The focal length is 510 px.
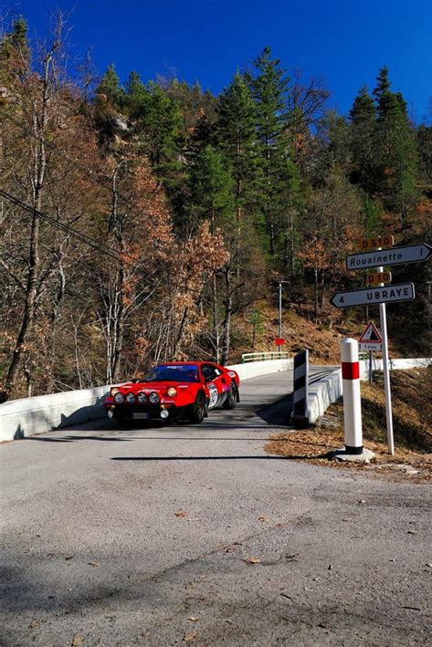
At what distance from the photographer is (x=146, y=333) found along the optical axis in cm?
3097

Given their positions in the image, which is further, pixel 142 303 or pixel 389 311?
pixel 389 311

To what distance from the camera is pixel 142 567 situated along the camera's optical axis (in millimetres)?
3553

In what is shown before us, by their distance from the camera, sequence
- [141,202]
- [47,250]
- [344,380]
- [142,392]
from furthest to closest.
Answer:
[141,202] → [47,250] → [142,392] → [344,380]

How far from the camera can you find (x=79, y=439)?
9455 mm

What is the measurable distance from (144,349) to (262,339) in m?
26.3

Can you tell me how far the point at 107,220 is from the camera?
26536mm

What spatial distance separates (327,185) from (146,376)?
213 ft

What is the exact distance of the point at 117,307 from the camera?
25.8 metres

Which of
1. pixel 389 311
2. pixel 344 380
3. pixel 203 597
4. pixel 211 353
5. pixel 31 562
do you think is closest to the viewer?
pixel 203 597

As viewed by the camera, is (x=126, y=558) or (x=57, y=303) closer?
(x=126, y=558)

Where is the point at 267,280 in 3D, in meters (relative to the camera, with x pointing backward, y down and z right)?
(-61.46, -5.16, 6.14)

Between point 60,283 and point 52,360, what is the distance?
4.37 metres

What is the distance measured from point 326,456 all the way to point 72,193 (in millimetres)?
20343

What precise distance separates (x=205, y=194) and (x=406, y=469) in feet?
132

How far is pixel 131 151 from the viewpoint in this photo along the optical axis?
1063 inches

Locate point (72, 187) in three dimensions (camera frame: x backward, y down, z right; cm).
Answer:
(-2394, -636, -671)

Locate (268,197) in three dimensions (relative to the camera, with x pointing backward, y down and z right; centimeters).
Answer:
(-5881, -1448, 609)

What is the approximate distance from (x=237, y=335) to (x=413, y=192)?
42.6 metres

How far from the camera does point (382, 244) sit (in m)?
8.01

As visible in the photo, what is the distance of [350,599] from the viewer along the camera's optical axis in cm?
299

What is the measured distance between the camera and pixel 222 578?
332cm
